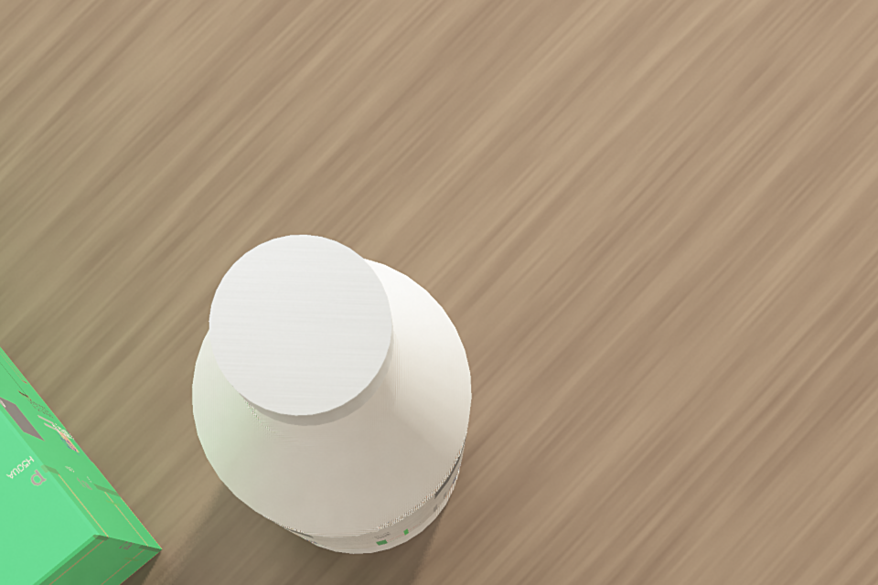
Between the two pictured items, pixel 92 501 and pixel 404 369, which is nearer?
pixel 404 369

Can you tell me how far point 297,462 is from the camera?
1.158 feet

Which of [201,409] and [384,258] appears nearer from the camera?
[201,409]

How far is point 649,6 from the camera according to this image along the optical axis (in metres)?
0.548

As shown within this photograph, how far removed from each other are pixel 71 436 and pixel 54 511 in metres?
0.105

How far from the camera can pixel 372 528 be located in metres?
0.392

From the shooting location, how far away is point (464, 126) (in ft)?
1.774

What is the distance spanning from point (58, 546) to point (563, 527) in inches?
6.31

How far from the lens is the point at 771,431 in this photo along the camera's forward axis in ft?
1.723

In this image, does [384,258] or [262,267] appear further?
[384,258]

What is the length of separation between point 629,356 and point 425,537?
0.261ft

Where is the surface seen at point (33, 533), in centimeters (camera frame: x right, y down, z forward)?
(-9.4, 5.6, 41.9)

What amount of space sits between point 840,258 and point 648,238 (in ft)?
0.187

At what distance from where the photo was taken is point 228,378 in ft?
0.967

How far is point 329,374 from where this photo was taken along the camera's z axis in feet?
0.968

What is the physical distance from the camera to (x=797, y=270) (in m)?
0.534

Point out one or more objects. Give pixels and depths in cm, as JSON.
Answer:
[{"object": "bottle", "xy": [332, 395], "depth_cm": 29.4}]

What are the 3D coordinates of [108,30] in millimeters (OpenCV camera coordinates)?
(-100, -79, 546)
